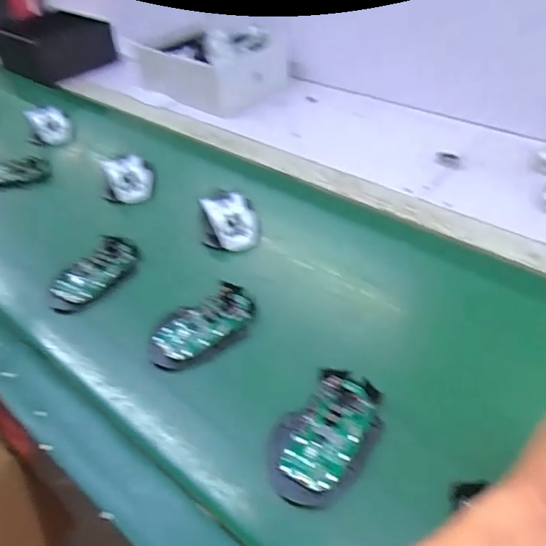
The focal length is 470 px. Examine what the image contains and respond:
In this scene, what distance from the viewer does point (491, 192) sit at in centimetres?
62.4

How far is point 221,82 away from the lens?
2.711ft

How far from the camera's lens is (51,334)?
498 millimetres

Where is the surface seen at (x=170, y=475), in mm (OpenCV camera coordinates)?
(-82, 162, 380)

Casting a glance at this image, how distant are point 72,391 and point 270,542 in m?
0.231

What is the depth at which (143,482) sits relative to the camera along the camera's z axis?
14.71 inches

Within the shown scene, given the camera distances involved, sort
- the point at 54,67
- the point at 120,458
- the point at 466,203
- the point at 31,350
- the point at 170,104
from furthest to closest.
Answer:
the point at 54,67 → the point at 170,104 → the point at 466,203 → the point at 31,350 → the point at 120,458

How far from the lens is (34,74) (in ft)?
3.304

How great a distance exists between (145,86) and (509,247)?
755mm

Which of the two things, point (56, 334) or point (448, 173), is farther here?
point (448, 173)

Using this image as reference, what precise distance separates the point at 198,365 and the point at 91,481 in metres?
0.135

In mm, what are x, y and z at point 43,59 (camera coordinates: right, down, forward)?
(-486, -451, 1004)

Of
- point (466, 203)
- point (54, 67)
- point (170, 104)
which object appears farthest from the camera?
point (54, 67)

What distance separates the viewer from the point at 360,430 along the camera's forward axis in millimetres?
389

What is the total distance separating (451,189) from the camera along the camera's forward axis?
64.8 cm

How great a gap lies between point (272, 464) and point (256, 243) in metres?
0.278

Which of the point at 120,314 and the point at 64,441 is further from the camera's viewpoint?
the point at 120,314

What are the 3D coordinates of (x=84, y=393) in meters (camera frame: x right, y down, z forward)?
(-0.178, 0.113, 0.446)

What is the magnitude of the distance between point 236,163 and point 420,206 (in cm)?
28.1

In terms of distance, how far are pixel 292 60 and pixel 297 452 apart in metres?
0.784

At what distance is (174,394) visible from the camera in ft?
1.444

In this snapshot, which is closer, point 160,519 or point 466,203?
point 160,519

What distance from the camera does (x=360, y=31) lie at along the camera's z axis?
98.9cm
